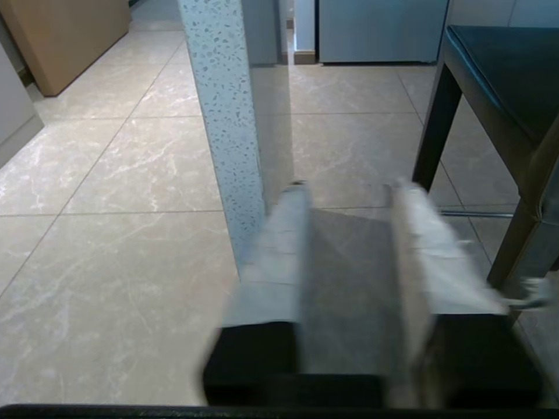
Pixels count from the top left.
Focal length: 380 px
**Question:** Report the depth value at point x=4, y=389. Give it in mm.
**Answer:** 798 millimeters.

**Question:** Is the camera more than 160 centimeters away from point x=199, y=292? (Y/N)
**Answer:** N.

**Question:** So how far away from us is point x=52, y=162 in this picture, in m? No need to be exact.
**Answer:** 1.44 meters.

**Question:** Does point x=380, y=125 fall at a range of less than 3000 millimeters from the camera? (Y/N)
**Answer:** Y.

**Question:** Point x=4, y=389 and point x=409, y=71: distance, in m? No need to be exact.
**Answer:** 1.99 meters.

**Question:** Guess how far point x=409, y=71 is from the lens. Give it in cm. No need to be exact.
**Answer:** 192 centimeters.

